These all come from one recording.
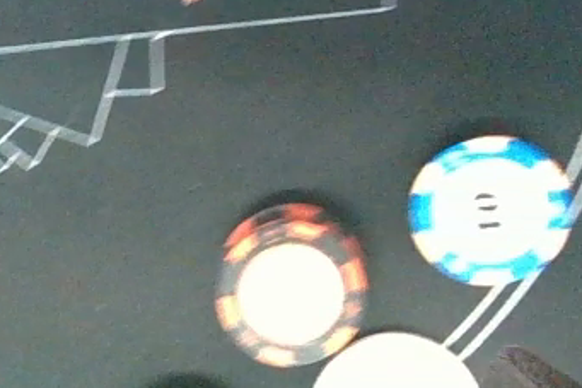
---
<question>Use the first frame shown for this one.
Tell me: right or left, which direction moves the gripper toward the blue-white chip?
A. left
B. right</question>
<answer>B.</answer>
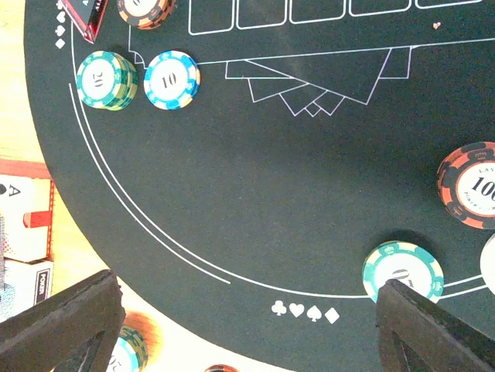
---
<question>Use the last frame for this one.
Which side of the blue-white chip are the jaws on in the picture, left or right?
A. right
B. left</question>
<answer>A.</answer>
